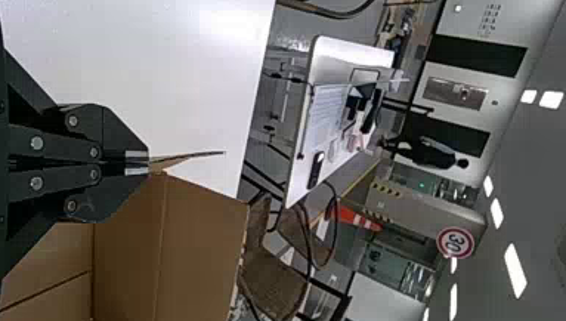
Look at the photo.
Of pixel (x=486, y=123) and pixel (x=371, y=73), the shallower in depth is pixel (x=371, y=73).
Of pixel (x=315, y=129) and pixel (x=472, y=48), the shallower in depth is pixel (x=315, y=129).
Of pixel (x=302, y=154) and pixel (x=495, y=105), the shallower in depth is pixel (x=302, y=154).
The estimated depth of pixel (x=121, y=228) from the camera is 0.3 meters.
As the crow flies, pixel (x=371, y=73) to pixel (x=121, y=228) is 1.3 meters.
